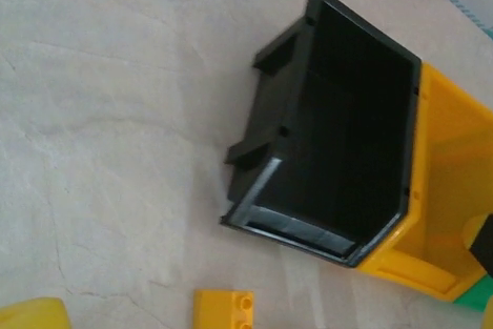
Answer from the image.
Operator: The black bin @ (321, 182) stays where it is. Does the yellow brick @ (222, 312) need to be moved left or right to reach it?
Robot: right
Operator: If the black bin @ (321, 182) were slid to the yellow brick @ (222, 312), which way would it move in the image, down or up?
Robot: down
Operator: i'm wondering: would 8 cm forward leave the fingertips short of the yellow brick @ (222, 312)?
Robot: yes
